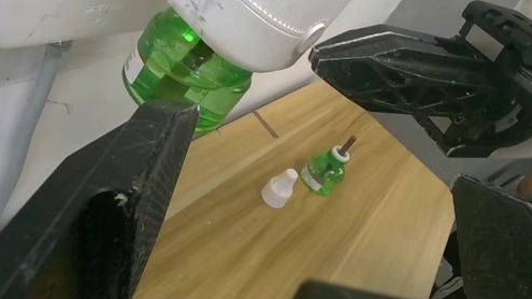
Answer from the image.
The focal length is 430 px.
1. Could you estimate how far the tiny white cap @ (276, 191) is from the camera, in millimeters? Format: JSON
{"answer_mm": 401}
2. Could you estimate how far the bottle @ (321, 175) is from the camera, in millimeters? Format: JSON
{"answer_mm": 449}
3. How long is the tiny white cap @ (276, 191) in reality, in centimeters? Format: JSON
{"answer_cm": 4.2}
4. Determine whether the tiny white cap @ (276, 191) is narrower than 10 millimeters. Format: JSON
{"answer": false}
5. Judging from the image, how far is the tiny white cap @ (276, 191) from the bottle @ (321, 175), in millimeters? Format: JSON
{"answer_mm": 67}
